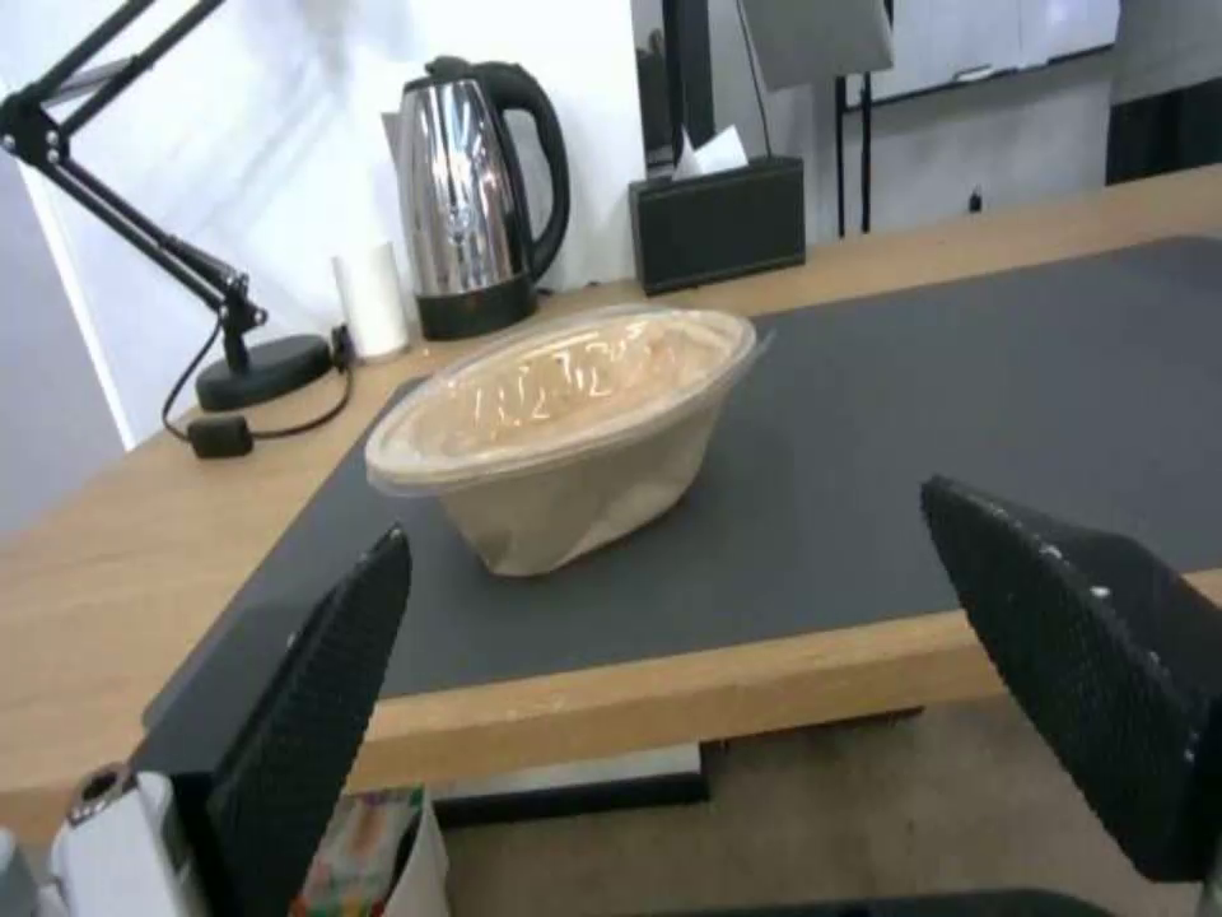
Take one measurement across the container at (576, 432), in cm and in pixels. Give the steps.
Real span ≈ 13.1 cm
Edge pixels: (526, 331), (626, 533)
Span in the image = √((626 - 526)² + (533 - 331)²) = 225 px
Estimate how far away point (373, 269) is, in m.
0.71
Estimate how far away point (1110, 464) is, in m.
0.31
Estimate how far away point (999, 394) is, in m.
0.39
